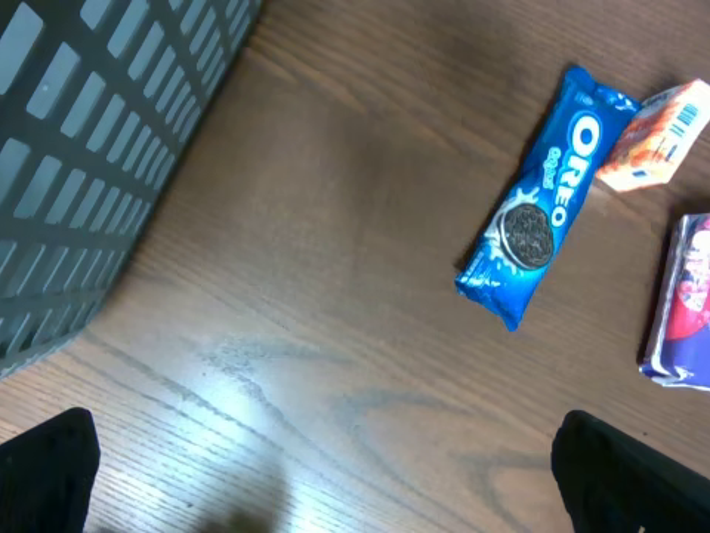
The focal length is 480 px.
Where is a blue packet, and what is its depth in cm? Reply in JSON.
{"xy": [593, 111], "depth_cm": 35.4}
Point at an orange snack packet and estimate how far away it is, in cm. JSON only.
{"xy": [660, 135], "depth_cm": 32.2}
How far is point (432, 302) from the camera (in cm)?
36.9
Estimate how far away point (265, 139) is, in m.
0.369
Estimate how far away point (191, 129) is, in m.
0.347
